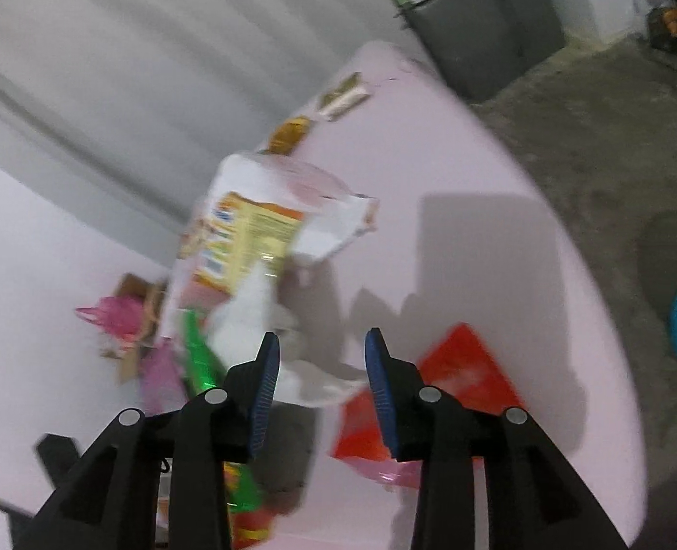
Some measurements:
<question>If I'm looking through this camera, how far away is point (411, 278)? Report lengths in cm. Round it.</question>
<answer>20 centimetres</answer>
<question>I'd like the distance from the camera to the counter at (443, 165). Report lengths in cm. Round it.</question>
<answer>22 centimetres</answer>
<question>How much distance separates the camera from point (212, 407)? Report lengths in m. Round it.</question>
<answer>0.07 metres</answer>
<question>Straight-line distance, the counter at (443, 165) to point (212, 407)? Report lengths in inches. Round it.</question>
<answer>9 inches</answer>
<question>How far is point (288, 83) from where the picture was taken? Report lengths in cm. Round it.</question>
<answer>88 centimetres</answer>
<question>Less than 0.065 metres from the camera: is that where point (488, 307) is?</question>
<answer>nope</answer>
